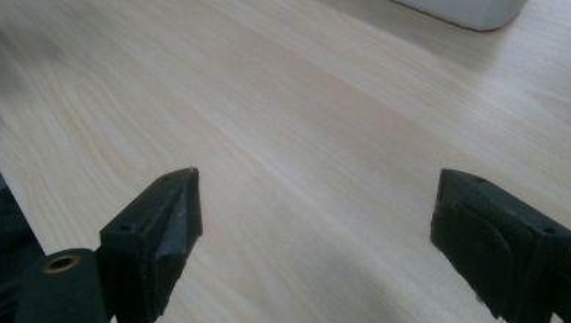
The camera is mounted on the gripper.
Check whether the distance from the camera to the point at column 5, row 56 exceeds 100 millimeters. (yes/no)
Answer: Yes.
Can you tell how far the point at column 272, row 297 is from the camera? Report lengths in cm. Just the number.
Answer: 14.0
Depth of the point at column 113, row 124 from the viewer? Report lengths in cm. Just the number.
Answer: 20.4
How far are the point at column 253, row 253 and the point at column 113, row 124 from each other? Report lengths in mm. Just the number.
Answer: 128
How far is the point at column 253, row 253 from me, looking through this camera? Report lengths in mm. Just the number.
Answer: 151
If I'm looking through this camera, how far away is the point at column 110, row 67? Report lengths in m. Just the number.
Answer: 0.235
